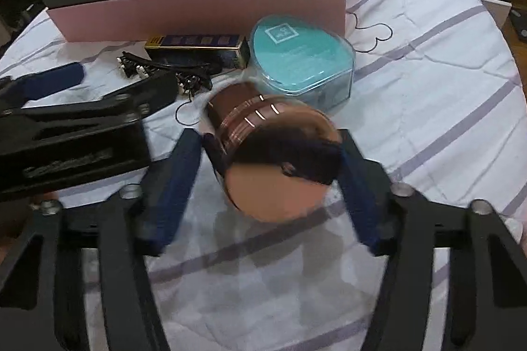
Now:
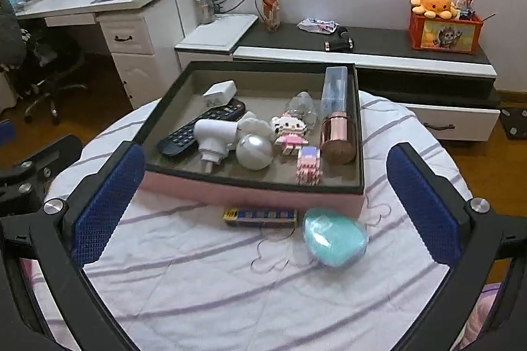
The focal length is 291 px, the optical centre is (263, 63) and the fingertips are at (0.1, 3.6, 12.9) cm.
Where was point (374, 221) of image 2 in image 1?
[368, 46]
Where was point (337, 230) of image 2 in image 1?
[304, 40]
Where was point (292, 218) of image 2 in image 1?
[236, 44]
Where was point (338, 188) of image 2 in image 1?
out of view
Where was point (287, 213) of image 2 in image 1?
[230, 39]
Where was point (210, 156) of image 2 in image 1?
out of view
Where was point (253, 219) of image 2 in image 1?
[183, 47]
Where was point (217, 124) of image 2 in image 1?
out of view
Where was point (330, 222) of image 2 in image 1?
[295, 31]
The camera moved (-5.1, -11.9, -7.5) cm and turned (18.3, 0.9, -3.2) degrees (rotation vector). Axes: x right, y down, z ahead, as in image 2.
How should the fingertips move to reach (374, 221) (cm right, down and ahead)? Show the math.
Match in image 1: (368, 46)
Lens distortion: too large to triangulate
Depth by eye ≈ 26.5 cm
Right of the camera ≈ 12.1 cm
Down from the camera ≈ 17.2 cm
Offset = (right, down, depth) − fingertips = (12.1, 17.2, 26.5) − (0.1, 3.6, 12.9) = (12.0, 13.6, 13.6) cm
If I closed now, would that point be between the fingertips? no
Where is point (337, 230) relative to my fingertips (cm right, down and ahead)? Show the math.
Match in image 1: (304, 40)
Lens distortion: too large to triangulate
Depth by eye ≈ 23.8 cm
Right of the camera ≈ 7.1 cm
Down from the camera ≈ 16.0 cm
Offset = (right, down, depth) − fingertips = (7.1, 16.0, 23.8) − (0.1, 3.6, 12.9) = (7.0, 12.4, 10.9) cm
If I closed now, would that point be between the fingertips? no
